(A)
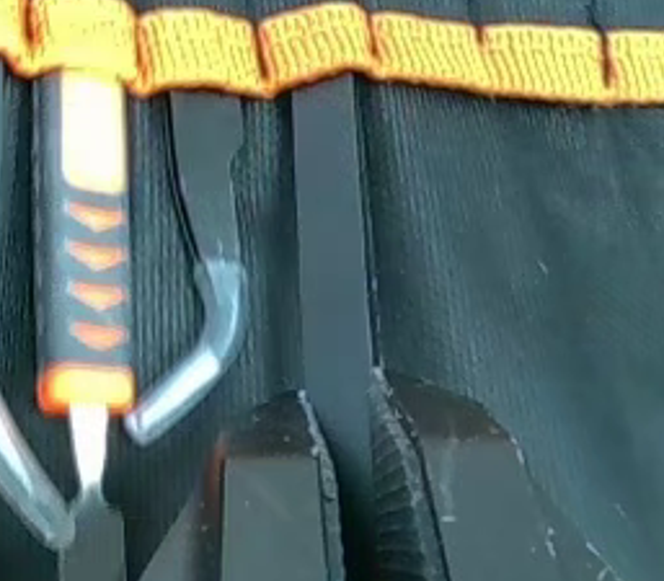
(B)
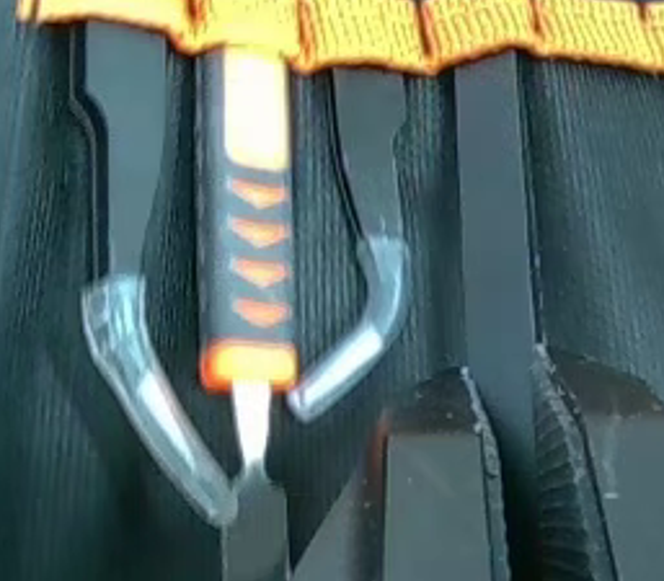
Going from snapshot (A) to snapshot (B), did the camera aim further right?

No.

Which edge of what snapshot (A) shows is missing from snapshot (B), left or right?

Right.

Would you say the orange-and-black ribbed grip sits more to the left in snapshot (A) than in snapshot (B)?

Yes.

